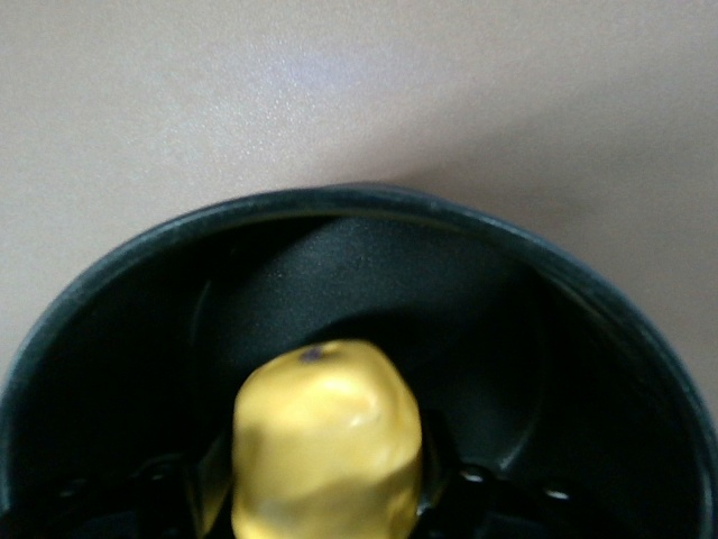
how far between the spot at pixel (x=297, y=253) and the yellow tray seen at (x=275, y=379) I don't see a yellow tray.
